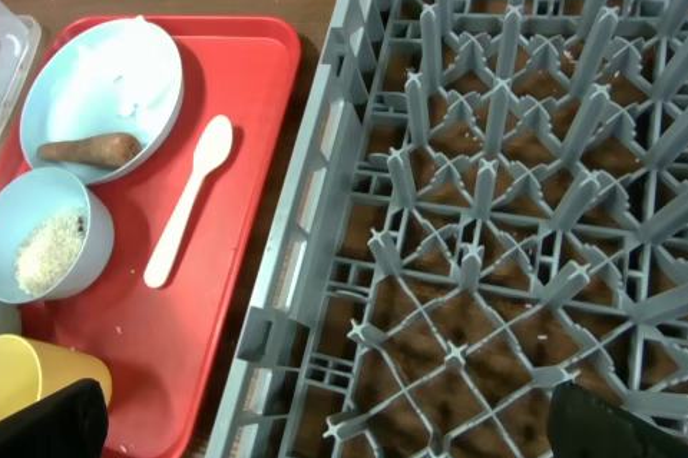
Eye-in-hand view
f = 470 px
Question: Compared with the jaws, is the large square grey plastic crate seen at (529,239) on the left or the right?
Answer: right

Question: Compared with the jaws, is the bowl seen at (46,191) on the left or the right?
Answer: left

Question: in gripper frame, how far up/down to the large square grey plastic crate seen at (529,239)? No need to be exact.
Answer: 6 cm down

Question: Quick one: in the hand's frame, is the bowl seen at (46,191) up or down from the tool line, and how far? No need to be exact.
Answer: 7 cm down

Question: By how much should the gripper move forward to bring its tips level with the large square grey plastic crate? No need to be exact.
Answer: 21 cm

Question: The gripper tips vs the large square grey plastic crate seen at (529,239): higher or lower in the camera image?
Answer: lower

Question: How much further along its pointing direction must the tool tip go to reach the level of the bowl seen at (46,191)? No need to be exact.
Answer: 32 cm

